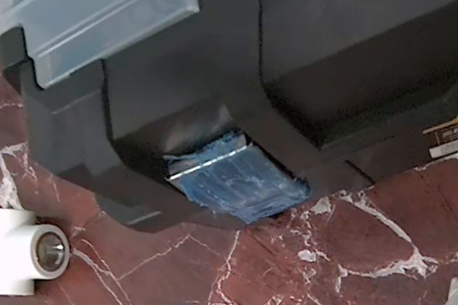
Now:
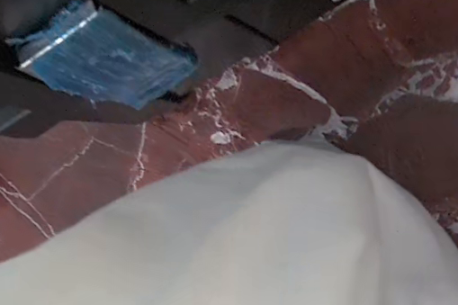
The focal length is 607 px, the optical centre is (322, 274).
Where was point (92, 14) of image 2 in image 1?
[242, 147]
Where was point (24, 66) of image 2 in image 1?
[173, 178]
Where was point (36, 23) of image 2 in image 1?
[192, 147]
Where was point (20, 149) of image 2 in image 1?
[119, 233]
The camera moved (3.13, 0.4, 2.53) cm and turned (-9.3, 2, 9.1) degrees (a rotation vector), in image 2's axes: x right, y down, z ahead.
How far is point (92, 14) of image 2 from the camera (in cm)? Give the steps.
In image 1: (242, 147)
Lens distortion: small, but non-square pixels can throw off triangulation
Estimated depth ≈ 22.9 cm
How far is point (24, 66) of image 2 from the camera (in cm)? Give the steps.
In image 1: (173, 178)
Lens distortion: small, but non-square pixels can throw off triangulation
Estimated depth ≈ 24.2 cm
